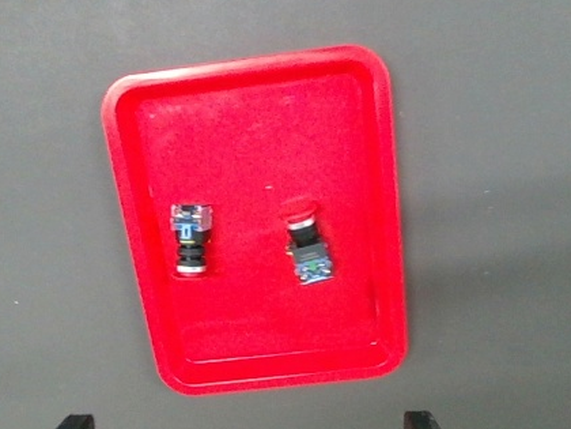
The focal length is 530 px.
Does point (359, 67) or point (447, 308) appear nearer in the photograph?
point (359, 67)

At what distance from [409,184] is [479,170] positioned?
0.07 m

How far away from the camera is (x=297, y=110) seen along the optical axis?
514mm

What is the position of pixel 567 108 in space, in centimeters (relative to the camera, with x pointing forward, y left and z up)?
(50.9, -27.0, 10.1)

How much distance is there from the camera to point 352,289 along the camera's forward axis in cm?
55.5

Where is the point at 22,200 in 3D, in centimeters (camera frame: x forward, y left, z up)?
(54.0, 27.0, 1.4)

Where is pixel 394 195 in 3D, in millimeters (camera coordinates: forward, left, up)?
(513, -106, 18)

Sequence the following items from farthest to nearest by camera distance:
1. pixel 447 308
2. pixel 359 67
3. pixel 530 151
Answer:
pixel 447 308
pixel 530 151
pixel 359 67

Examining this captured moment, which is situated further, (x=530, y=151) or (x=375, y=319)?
(x=375, y=319)

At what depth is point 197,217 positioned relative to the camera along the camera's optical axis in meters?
0.53

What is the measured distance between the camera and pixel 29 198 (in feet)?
1.77

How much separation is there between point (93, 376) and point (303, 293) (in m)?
0.26

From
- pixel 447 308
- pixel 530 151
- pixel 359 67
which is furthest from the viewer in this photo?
pixel 447 308

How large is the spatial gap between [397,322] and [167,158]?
28.8cm

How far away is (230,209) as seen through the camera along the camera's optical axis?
1.767ft

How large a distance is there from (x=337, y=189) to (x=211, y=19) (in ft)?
0.66

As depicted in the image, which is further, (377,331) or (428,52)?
(377,331)

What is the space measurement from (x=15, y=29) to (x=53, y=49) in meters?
0.04

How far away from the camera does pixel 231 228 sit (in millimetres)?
543

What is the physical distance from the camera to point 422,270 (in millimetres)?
549

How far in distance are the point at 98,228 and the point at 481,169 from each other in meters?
0.39

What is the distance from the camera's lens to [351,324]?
0.56 meters

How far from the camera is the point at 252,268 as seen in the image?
0.55 m
